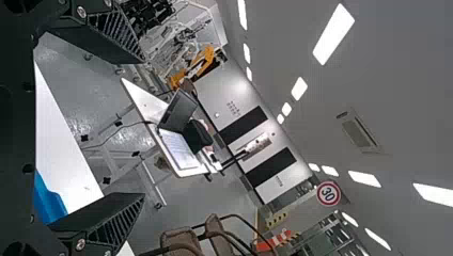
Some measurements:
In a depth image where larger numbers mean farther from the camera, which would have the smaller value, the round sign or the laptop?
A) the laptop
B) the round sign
A
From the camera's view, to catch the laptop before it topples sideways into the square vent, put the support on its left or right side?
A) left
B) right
B
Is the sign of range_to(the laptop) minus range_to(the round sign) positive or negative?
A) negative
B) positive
A
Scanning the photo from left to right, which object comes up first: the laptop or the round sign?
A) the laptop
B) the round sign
A
